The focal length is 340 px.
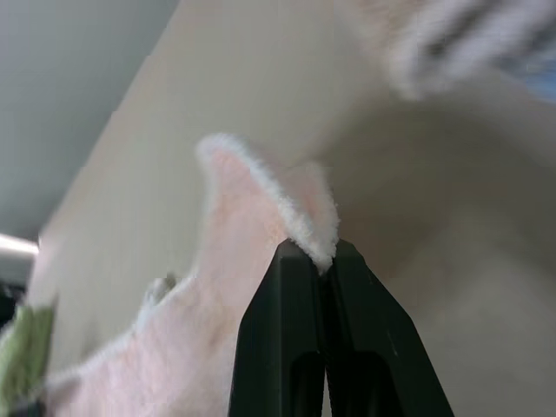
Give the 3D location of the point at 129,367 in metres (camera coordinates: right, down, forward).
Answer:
(-0.100, 0.109, 0.235)

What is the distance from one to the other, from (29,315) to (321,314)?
1.979 feet

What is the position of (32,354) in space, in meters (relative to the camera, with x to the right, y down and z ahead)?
(-0.345, 0.210, 0.488)

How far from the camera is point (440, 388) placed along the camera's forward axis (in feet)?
0.185

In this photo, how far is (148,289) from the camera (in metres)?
0.268

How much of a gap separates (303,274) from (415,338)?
0.079 feet

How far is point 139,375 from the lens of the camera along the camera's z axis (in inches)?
8.72

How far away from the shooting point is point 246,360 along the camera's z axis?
6.0cm

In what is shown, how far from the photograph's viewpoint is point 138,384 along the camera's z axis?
220mm

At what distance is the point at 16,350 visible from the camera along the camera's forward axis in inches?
18.95

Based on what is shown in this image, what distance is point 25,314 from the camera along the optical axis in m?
0.511

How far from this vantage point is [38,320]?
518 millimetres

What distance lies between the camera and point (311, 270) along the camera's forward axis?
0.244 ft

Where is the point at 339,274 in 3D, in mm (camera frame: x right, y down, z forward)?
(14, 14, 73)
